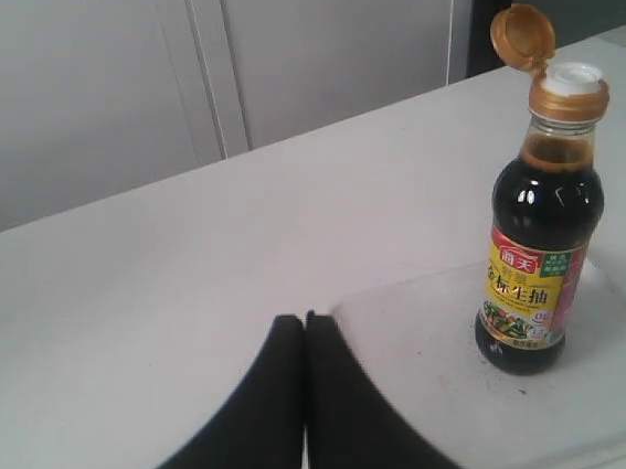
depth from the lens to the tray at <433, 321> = 484 mm
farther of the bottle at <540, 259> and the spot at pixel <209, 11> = The spot at pixel <209, 11>
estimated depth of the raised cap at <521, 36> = 318 mm
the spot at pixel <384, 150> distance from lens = 713 mm
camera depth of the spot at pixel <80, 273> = 586 mm
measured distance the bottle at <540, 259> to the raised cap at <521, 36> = 141 mm
